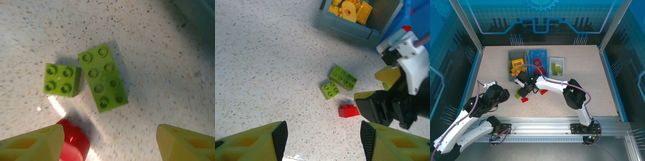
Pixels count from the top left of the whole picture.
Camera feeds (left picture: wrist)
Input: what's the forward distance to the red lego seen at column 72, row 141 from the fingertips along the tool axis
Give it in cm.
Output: Approximately 1.9 centimeters.
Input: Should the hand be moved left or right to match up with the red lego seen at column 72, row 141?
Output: Left.
